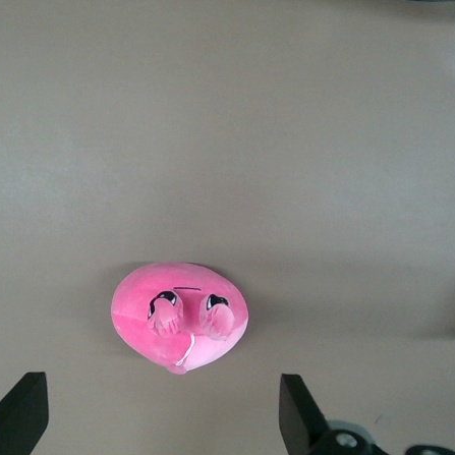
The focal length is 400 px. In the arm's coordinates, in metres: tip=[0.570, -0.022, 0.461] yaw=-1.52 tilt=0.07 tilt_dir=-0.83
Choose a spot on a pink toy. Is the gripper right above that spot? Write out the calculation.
Pink toy: at (177, 313)
Going straight down, the gripper lands at: (167, 284)
Error right in the image ≈ 0.012 m
Error up in the image ≈ -0.024 m
Image right, in the arm's axes = (cos(yaw), sin(yaw)) = (cos(-1.52), sin(-1.52)) = (0.051, -0.999)
Image up, in the arm's axes = (-sin(yaw), cos(yaw)) = (0.999, 0.051)
Move = error right × image right + error up × image up = 0.012 × (0.051, -0.999) + (-0.024) × (0.999, 0.051) = (-0.023, -0.013) m
Goal = tip + move = (0.570, -0.022) + (-0.023, -0.013) = (0.547, -0.035) m
Length of the move = √((-0.023)² + (-0.013)²) = 0.026 m
Lined up (within 0.02 m)? 0.026 ≥ 0.02, so no
